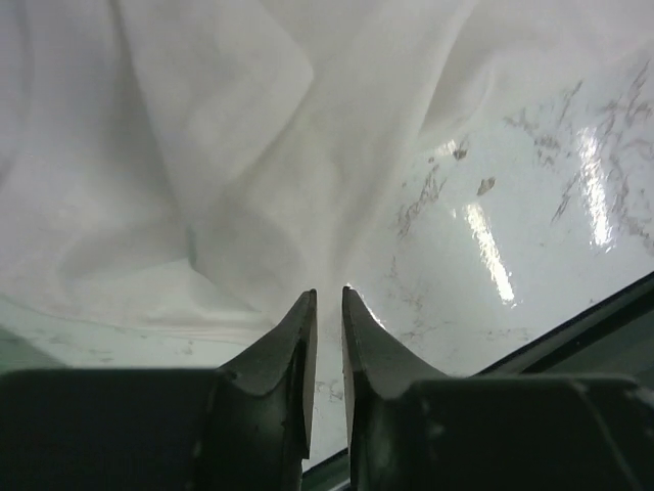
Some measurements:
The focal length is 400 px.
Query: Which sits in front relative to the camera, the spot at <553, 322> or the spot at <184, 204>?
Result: the spot at <184, 204>
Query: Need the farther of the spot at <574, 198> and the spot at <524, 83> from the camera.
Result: the spot at <574, 198>
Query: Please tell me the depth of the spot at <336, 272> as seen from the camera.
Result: about 20.6 cm
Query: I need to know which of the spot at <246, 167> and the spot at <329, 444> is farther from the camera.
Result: the spot at <329, 444>
